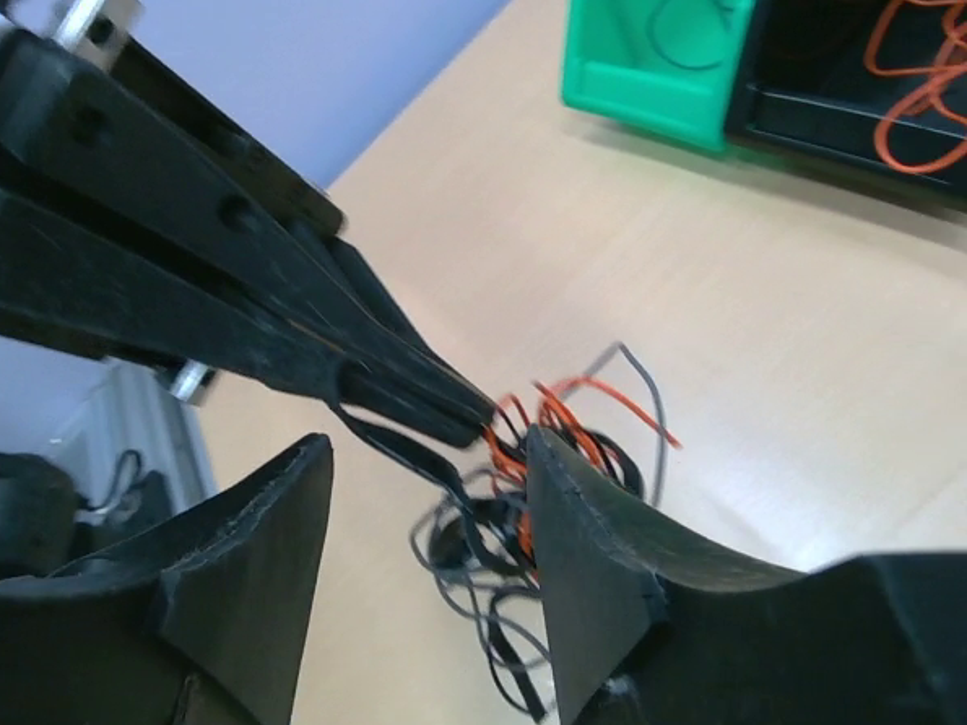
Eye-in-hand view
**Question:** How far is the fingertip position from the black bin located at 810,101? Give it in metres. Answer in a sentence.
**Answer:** The straight-line distance between the gripper tips and the black bin located at 810,101 is 0.246m.

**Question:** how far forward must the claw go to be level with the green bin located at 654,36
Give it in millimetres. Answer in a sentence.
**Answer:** Depth-wise, along the approach, the green bin located at 654,36 lies in front of the fingers by 326mm.

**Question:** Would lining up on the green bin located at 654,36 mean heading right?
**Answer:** Yes.

